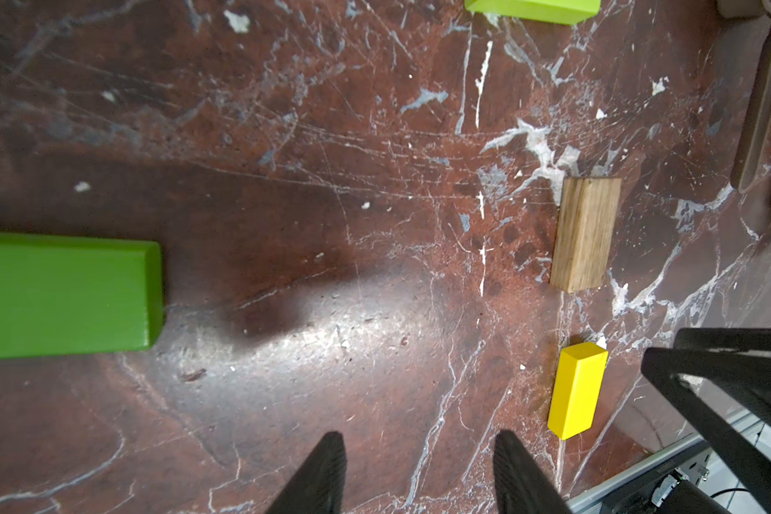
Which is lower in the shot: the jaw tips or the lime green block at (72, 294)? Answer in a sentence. The jaw tips are lower in the shot.
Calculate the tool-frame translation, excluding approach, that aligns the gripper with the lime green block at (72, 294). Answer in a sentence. You'd move 3.7 inches to the left and 1.8 inches up.
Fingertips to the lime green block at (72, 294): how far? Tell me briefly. Something like 4.2 inches.
